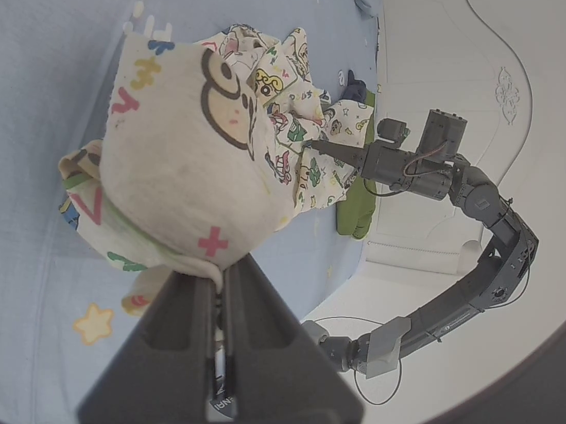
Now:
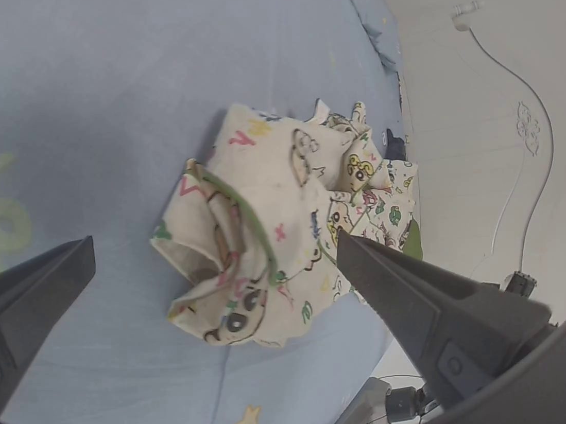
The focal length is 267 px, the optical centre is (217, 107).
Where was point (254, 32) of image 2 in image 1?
out of view
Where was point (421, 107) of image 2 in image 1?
[398, 59]
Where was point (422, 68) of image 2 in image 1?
[405, 19]
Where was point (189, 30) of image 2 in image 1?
out of view
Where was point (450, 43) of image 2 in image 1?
out of view
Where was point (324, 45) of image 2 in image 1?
out of view
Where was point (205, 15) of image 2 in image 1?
out of view
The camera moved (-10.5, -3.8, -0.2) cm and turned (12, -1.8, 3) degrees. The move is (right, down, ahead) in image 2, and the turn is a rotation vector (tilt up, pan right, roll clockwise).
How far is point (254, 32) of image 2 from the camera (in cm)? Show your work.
Match in image 1: out of view, so can't triangulate
Depth ≈ 22.4 cm
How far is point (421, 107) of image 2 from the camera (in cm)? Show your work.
Match in image 1: (398, 59)
Lens distortion: too large to triangulate
Depth ≈ 104.9 cm
